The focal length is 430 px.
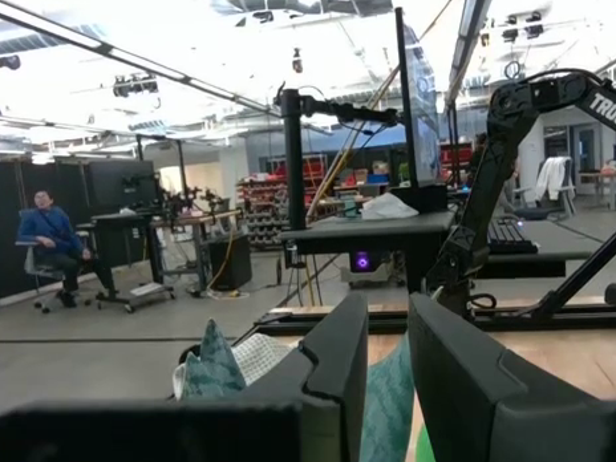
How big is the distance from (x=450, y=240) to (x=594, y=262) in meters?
0.213

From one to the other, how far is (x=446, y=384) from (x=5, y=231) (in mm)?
4991

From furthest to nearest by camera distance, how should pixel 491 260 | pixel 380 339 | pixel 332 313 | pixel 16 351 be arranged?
pixel 16 351, pixel 491 260, pixel 380 339, pixel 332 313

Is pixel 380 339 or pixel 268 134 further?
pixel 268 134

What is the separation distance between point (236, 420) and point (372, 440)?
127 mm

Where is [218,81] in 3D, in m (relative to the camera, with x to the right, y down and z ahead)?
(-0.954, -1.612, 4.761)

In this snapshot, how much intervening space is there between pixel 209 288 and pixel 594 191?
4.008 m

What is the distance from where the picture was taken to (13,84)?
4695mm

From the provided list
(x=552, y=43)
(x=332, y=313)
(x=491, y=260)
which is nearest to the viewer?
(x=332, y=313)

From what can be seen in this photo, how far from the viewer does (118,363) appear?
2.729 m

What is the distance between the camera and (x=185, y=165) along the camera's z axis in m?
5.223

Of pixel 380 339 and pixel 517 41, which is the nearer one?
pixel 380 339

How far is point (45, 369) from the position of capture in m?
2.761

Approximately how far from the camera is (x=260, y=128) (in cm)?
499.7

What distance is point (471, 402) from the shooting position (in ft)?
0.202

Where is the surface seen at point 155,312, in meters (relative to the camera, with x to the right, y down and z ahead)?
(-1.244, 0.676, 3.668)

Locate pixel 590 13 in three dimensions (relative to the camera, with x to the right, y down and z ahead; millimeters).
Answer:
(2767, -2136, 3957)

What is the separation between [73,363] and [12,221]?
2.135 meters

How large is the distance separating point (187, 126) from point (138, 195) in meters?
1.271

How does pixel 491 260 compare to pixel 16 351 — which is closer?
pixel 491 260

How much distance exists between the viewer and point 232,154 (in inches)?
203.86

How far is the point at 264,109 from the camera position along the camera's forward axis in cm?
487.9

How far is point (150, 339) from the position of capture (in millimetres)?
3049
